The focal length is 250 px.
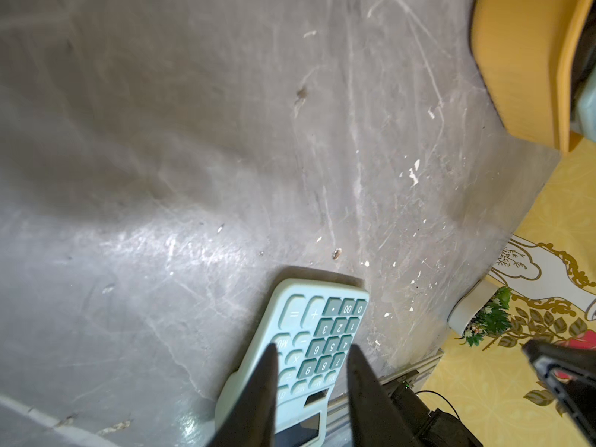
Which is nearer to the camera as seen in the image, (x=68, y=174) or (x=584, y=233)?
(x=68, y=174)

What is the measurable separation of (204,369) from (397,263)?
0.21 m

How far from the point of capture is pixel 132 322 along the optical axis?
12.7cm

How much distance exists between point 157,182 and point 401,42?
0.15m

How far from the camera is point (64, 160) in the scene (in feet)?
0.29

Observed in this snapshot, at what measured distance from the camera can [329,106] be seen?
0.14m

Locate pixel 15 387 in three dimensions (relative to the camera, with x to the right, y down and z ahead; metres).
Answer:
(-0.116, 0.063, 0.111)

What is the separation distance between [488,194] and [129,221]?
1.447 feet

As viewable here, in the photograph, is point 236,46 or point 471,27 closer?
point 236,46

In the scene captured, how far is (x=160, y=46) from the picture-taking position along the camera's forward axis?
8.7cm

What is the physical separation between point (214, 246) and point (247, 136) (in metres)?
0.06

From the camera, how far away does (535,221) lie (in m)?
0.65

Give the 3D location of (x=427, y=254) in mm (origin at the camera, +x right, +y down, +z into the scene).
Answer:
(168, 37, 317)

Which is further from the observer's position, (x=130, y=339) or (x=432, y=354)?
(x=432, y=354)

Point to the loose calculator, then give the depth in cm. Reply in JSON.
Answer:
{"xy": [321, 328], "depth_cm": 19.9}

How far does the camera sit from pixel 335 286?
0.656 ft

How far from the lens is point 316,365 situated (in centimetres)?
21.1

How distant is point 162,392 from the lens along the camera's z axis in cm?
15.7
